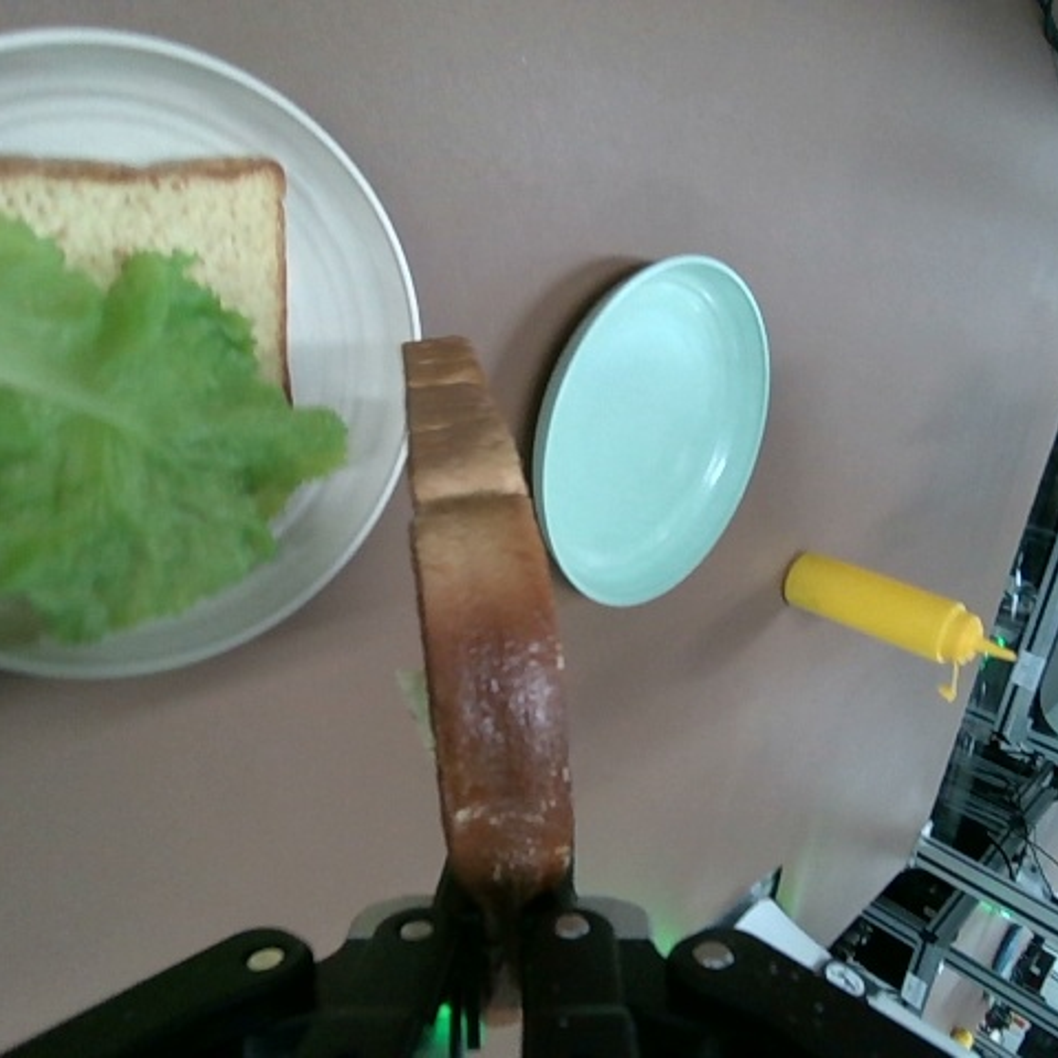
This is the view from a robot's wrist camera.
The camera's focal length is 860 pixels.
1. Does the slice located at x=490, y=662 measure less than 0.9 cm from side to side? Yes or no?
No.
